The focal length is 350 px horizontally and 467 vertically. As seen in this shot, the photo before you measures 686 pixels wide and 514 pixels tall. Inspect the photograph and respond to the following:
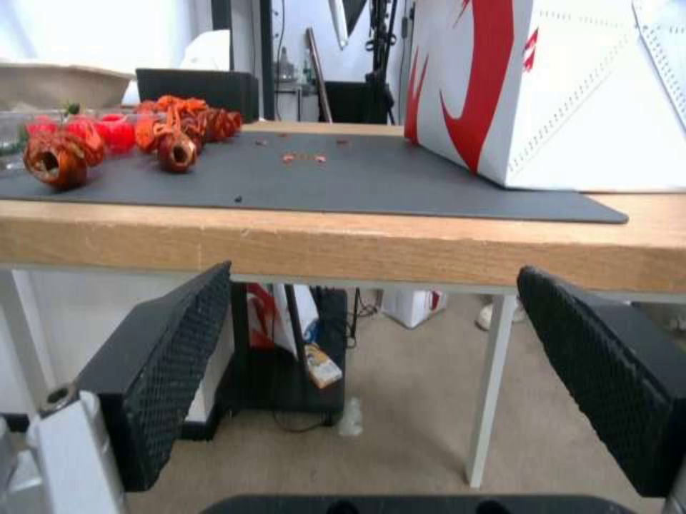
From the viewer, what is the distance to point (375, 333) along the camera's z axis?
1.573 meters

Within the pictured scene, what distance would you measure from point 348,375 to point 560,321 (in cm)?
129.9

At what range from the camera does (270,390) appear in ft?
3.875

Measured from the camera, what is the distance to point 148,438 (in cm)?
7.9

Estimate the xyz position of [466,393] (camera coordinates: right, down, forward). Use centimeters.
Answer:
(45.5, 38.6, 128.8)

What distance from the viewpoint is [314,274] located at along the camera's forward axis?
0.198 m

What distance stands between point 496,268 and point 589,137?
6.06 inches

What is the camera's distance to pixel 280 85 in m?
1.824

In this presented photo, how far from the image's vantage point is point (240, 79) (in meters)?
0.715

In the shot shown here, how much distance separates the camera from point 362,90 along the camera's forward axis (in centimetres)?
269.7

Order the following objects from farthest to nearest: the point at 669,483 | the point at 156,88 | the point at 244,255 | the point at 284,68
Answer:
the point at 284,68, the point at 156,88, the point at 244,255, the point at 669,483

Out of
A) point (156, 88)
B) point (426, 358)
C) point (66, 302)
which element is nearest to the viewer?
point (156, 88)

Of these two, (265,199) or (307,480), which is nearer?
(265,199)

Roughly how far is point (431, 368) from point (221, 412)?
0.801m

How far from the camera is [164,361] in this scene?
0.085 metres

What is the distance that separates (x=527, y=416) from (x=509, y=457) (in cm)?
18.9

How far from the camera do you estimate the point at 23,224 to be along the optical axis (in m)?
0.202

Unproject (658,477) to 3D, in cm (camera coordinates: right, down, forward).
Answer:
(6.3, 3.4, 6.9)

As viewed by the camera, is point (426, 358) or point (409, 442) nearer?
point (409, 442)

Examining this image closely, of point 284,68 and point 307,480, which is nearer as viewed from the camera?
point 307,480

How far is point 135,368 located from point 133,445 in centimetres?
1.2

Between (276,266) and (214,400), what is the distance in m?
1.077

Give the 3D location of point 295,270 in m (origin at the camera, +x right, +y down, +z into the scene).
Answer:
(-0.028, 0.006, 0.198)
